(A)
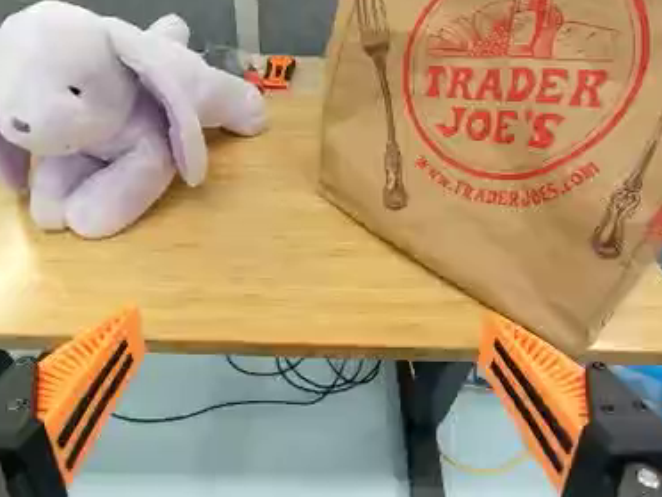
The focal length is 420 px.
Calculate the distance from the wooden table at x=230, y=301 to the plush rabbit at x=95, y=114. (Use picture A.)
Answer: 0.193m
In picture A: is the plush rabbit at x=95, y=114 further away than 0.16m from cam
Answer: yes
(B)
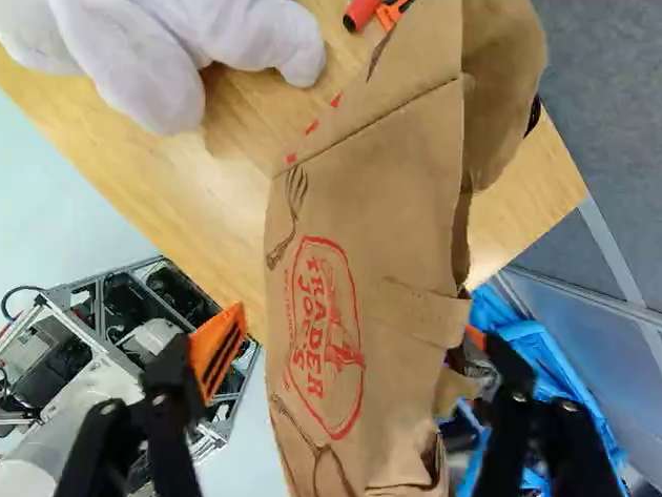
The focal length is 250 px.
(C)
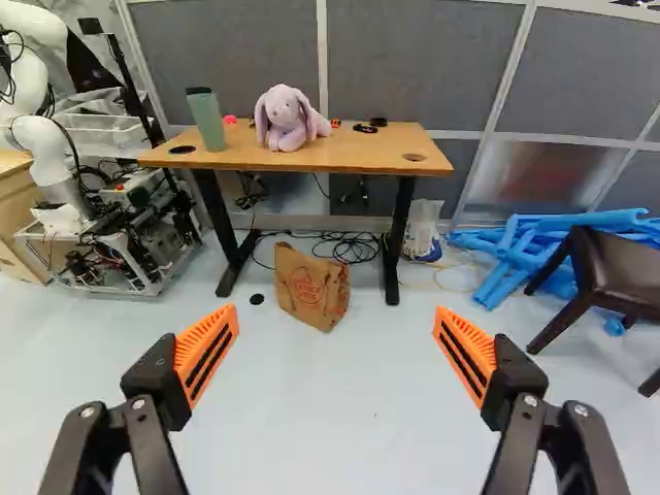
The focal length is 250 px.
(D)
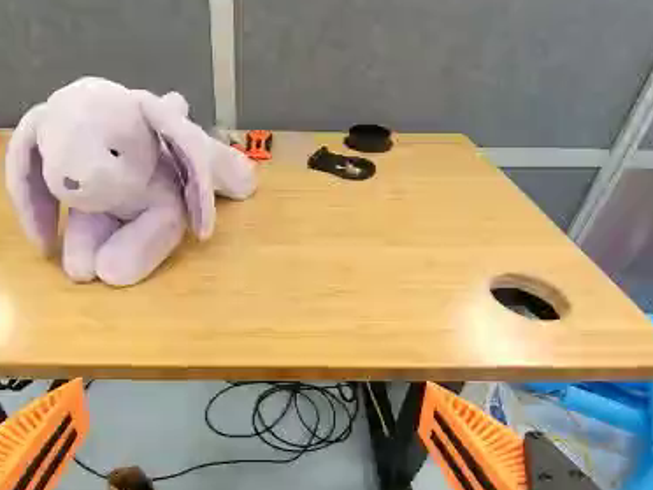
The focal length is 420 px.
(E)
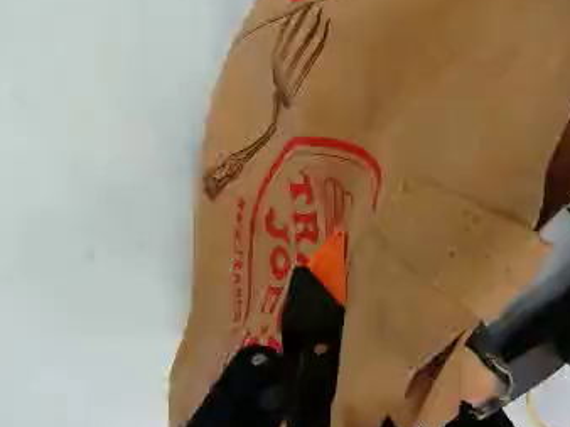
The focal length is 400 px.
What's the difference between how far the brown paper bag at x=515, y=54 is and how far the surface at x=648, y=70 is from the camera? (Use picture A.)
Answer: 0.054m
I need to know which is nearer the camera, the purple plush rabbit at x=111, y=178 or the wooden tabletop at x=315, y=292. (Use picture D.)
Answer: the purple plush rabbit
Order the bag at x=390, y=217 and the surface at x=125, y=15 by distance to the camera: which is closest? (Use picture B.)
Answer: the bag at x=390, y=217
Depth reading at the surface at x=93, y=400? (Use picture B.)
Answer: 0.552m
